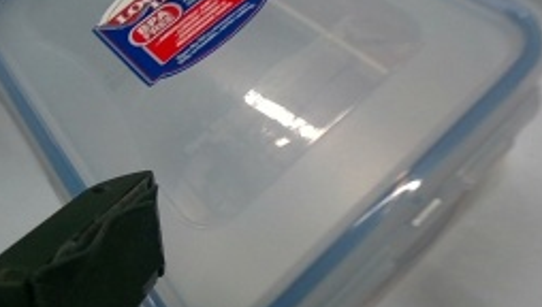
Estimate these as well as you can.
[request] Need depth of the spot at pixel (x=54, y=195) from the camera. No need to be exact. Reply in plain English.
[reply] I'd say 9 inches.
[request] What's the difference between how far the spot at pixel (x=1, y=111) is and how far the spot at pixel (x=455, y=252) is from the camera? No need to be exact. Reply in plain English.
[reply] Depth difference is 5 inches.
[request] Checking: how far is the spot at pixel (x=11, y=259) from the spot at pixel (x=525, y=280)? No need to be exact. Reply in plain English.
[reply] About 6 inches.
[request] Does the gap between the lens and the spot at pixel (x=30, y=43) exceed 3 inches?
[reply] yes
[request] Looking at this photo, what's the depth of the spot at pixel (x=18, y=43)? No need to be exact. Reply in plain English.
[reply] Looks like 7 inches.
